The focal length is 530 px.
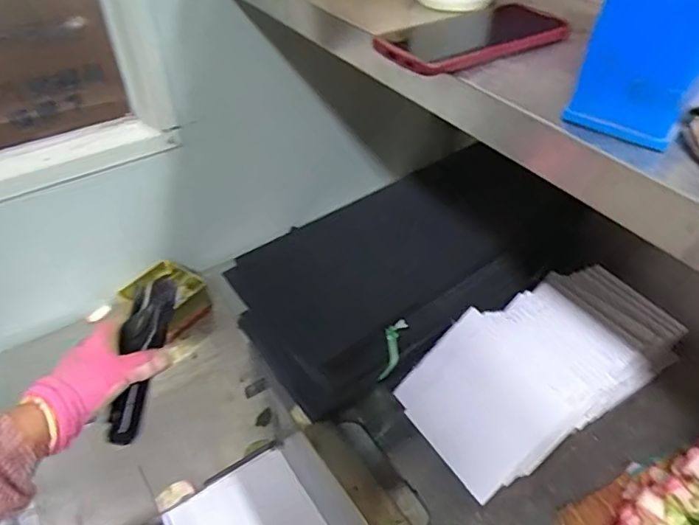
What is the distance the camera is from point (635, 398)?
0.788 m

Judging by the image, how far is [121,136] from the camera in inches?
29.46

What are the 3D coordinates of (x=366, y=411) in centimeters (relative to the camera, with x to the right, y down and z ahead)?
(2.5, 21.9, 78.5)

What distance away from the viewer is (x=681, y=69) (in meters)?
0.309

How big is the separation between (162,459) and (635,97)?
0.682 metres

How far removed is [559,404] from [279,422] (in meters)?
0.370

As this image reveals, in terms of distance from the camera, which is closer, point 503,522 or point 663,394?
point 503,522

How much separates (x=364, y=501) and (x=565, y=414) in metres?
0.269

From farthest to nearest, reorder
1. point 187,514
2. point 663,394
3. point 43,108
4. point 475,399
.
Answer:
point 43,108 → point 663,394 → point 475,399 → point 187,514

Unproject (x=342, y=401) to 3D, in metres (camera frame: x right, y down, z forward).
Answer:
(-0.009, 0.185, 0.711)

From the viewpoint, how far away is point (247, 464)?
67.5cm

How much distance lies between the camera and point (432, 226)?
2.325ft

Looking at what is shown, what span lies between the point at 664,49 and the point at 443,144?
69.7cm

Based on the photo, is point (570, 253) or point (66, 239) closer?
point (66, 239)

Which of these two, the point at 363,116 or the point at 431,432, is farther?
the point at 363,116

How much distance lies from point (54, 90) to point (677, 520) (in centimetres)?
196.0

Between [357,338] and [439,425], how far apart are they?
19.3 cm

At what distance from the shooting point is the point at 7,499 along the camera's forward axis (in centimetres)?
42.6

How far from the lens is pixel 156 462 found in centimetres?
71.4

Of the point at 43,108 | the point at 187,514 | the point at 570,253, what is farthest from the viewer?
the point at 43,108

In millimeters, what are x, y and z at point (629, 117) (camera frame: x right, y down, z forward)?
(175, -91, 334)

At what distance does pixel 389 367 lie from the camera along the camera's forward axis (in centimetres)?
73.2

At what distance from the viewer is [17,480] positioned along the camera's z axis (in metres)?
0.435
